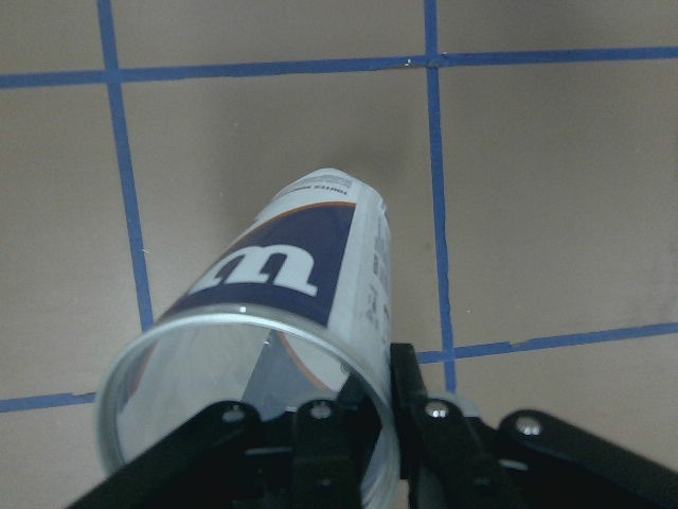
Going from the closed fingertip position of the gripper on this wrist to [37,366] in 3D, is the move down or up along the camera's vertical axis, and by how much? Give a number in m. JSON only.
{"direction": "down", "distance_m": 0.049}

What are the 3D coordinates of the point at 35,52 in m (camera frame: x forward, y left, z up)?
(0.354, 0.225, 0.144)

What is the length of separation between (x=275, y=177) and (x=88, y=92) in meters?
0.15

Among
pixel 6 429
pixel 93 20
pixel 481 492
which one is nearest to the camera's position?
pixel 481 492

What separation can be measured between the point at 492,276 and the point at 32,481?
405 mm

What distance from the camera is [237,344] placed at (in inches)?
8.40

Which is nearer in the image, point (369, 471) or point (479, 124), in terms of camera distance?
point (369, 471)

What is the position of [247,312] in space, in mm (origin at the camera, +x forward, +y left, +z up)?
(131, 26, -16)

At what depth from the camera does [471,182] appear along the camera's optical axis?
1.326 ft

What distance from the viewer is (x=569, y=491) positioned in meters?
0.10

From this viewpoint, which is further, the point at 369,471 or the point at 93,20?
the point at 93,20

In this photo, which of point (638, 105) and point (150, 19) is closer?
point (150, 19)

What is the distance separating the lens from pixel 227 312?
0.425 feet

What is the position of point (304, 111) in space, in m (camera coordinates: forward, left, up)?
(0.382, 0.033, 0.108)

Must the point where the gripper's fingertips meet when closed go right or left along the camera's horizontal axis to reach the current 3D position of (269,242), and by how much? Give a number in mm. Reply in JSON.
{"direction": "left", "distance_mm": 38}

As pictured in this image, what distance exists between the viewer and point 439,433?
105 millimetres

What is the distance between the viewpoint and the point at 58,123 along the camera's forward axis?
1.187 ft

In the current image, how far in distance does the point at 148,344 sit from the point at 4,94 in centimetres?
31.7

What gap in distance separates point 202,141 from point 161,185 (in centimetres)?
4.5

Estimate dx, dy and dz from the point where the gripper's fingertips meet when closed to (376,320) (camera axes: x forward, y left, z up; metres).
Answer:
(0.001, 0.002, 0.017)

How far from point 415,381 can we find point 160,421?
0.298ft

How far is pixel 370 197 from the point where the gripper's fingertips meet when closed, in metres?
0.10

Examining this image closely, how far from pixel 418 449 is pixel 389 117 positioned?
321mm

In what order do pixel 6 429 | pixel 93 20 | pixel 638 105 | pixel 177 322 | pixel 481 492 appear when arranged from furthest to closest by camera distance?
pixel 638 105
pixel 6 429
pixel 93 20
pixel 177 322
pixel 481 492

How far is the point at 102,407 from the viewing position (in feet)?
0.49

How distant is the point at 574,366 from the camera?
1.419ft

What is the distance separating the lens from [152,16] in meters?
0.36
